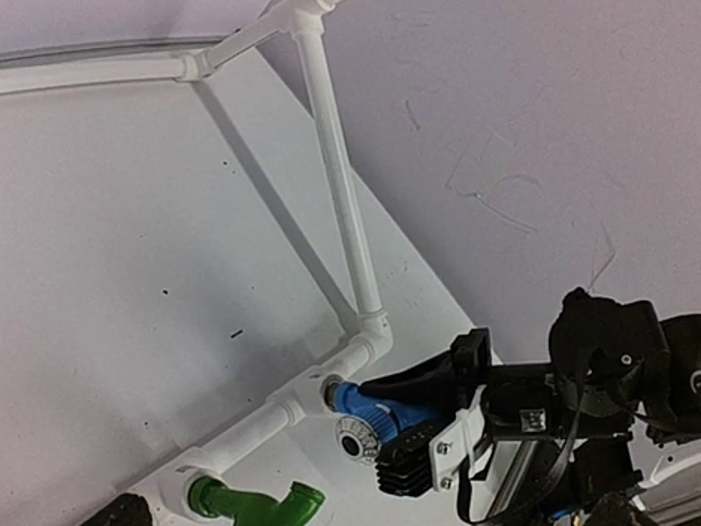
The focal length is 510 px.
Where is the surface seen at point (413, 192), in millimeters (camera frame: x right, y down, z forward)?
(90, -102, 722)

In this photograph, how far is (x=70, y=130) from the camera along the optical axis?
0.453 m

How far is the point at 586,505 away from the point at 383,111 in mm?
583

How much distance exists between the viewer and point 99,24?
537 millimetres

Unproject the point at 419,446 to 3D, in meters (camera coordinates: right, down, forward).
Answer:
(0.039, 0.106, 0.279)

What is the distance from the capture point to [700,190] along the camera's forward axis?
51.3 centimetres

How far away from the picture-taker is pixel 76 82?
1.586 ft

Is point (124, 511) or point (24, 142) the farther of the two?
point (24, 142)

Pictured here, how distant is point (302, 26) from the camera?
0.479 meters

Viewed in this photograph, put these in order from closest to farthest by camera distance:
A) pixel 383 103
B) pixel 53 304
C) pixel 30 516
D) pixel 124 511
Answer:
pixel 124 511, pixel 30 516, pixel 53 304, pixel 383 103

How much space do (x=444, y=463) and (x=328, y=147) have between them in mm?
333

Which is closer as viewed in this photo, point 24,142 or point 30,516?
point 30,516

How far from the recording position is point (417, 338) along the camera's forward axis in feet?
2.010

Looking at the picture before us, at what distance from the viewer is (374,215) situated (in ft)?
2.286

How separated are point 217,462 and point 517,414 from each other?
0.712 feet

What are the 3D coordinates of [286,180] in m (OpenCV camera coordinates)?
(-0.080, -0.102, 0.620)

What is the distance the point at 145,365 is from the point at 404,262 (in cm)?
39.1

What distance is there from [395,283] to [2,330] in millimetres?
455

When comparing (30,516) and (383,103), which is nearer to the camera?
(30,516)

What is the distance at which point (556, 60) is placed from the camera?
0.561 m

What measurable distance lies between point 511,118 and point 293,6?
31.1 centimetres

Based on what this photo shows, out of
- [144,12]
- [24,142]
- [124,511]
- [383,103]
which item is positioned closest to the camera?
[124,511]

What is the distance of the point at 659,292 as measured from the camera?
57.7cm
